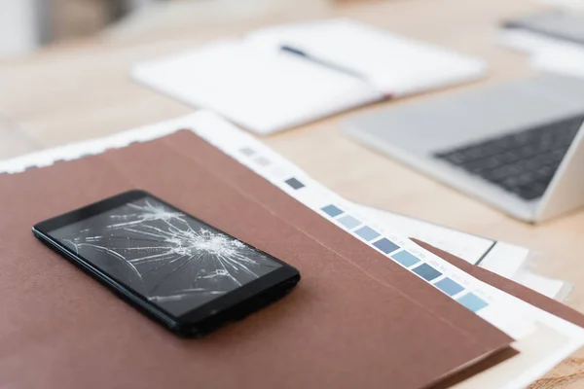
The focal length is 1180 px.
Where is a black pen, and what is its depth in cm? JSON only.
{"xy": [322, 62], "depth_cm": 103.1}
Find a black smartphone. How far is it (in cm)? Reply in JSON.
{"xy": [168, 261], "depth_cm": 65.0}
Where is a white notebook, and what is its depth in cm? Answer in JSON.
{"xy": [304, 78], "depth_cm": 98.6}
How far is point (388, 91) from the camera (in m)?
0.973
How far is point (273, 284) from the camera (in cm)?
63.1
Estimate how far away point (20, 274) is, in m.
0.649
